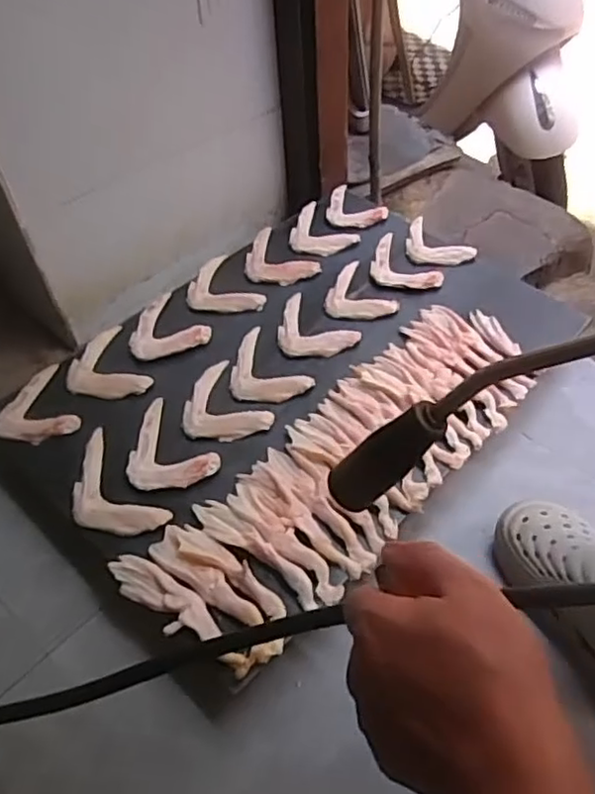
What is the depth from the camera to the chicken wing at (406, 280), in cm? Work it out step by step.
Edges: (379, 239), (440, 286)
Actual size across the line of sight ≈ 12.0 cm
Size in pixels = sqrt((440 - 379)^2 + (286 - 239)^2) = 77 px
Focal length ≈ 650 px
Distance = focal length * actual size / size in pixels = 650 * 12.0 / 77 = 101.3 cm
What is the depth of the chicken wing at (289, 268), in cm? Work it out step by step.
Edges: (257, 233), (316, 275)
Actual size across the line of sight ≈ 11.3 cm
Size in pixels = sqrt((316 - 257)^2 + (275 - 233)^2) = 72 px
Distance = focal length * actual size / size in pixels = 650 * 11.3 / 72 = 102.0 cm
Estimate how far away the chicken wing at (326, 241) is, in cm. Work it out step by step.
Edges: (303, 206), (354, 245)
Actual size across the line of sight ≈ 10.5 cm
Size in pixels = sqrt((354 - 303)^2 + (245 - 206)^2) = 64 px
Distance = focal length * actual size / size in pixels = 650 * 10.5 / 64 = 106.6 cm
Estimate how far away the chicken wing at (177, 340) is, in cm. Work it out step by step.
Edges: (170, 294), (128, 344)
Actual size across the line of sight ≈ 9.2 cm
Size in pixels = sqrt((170 - 128)^2 + (344 - 294)^2) = 65 px
Distance = focal length * actual size / size in pixels = 650 * 9.2 / 65 = 92.0 cm
